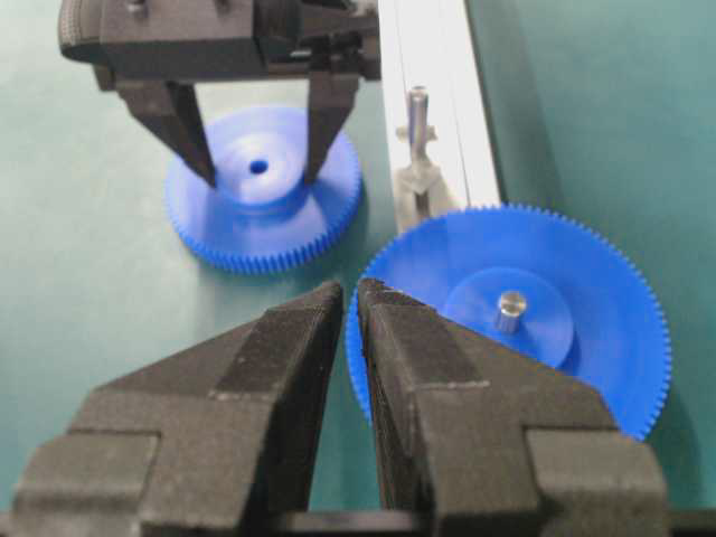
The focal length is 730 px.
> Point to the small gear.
(263, 228)
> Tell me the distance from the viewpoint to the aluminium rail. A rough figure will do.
Looking through the camera, the aluminium rail is about 0.49m away.
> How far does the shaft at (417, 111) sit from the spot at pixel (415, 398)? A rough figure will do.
The straight-line distance between the spot at pixel (415, 398) and the shaft at (417, 111) is 0.33m.
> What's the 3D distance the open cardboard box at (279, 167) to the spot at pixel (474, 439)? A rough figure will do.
I'd need a view that shows the open cardboard box, and this one doesn't.
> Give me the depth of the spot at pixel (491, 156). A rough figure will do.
Along the camera's viewing axis, the spot at pixel (491, 156) is 0.44m out.
